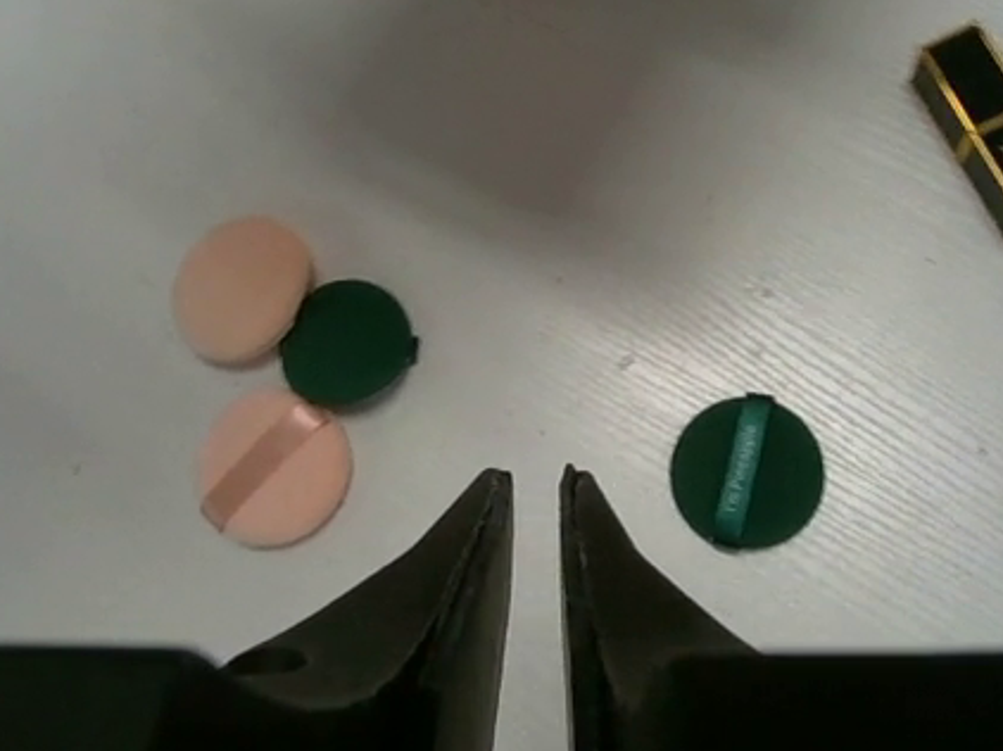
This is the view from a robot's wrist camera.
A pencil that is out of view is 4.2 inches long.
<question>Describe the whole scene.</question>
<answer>Several round, flat pads in peach and dark green lie on a pale surface with fine lines, most of them grouped on the left and one on the right. Part of a black object with gold edging shows at the top right corner. Dark gripper jaws reach in from the bottom.</answer>
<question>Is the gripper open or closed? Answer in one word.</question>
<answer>Open</answer>
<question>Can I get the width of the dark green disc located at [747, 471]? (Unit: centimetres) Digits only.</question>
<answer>5.1</answer>
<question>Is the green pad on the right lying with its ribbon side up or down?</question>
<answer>It is lying with its ribbon side up.</answer>
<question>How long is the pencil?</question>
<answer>4.2 inches</answer>
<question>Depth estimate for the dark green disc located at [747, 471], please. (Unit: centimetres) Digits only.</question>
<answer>31.4</answer>
